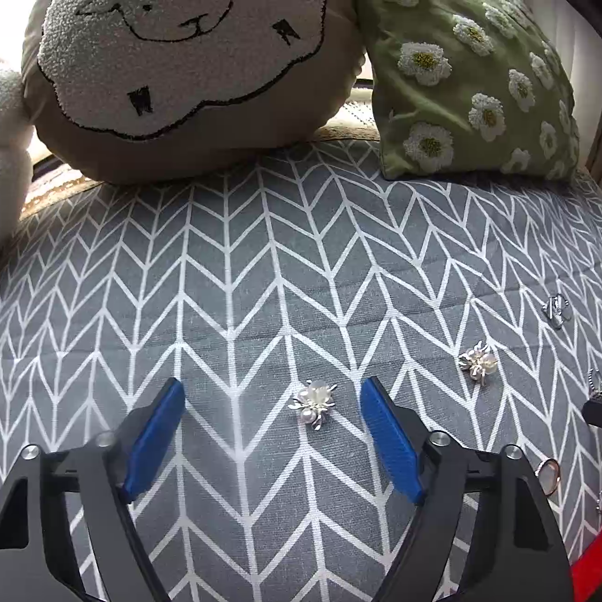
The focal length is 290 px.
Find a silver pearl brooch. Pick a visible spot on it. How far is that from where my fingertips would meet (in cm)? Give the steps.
Where the fingertips would meet: pixel (268, 382), depth ≈ 13.1 cm
Silver pearl brooch: pixel (314, 402), depth ≈ 11.9 cm
Forward = object depth - fingertip depth = 11.9 - 13.1 = -1.2 cm
Right of the fingertips ≈ 2.0 cm
Down from the fingertips ≈ 0.7 cm
Straight-line distance = √(forward² + right² + down²) = √((-1.2)² + 2.0² + 0.7²) = 2.4 cm
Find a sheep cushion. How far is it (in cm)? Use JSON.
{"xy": [139, 90], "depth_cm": 14.5}
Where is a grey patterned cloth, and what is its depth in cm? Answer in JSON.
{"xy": [281, 270], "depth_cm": 15.9}
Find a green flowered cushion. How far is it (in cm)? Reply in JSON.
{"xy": [453, 111], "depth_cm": 15.3}
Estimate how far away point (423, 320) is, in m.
0.134
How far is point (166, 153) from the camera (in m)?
0.194
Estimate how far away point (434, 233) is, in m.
0.164
